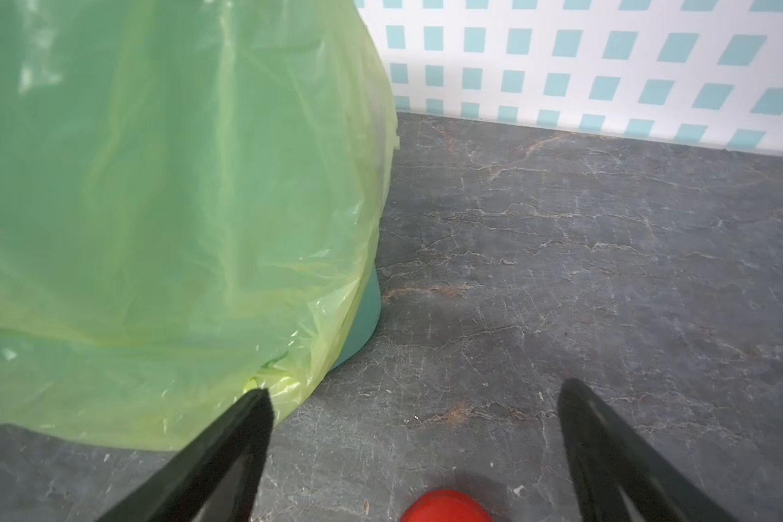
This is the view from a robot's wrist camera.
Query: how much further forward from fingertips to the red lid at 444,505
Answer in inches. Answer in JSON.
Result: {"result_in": 1.3}
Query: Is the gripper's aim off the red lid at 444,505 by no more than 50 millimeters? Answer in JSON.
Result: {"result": false}
